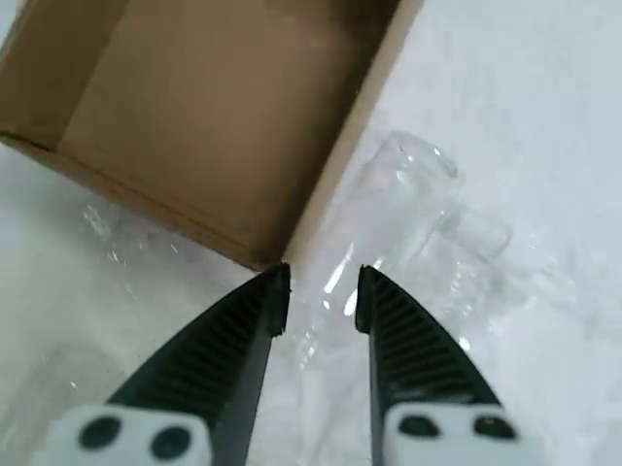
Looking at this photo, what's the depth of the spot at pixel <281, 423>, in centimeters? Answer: 22 cm
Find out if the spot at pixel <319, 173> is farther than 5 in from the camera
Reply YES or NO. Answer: YES
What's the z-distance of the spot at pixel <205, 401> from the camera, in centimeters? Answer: 9 cm
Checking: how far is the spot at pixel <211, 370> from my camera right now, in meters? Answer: 0.09 m
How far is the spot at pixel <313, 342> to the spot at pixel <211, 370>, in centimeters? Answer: 13 cm
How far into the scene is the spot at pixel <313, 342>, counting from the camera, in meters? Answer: 0.22 m
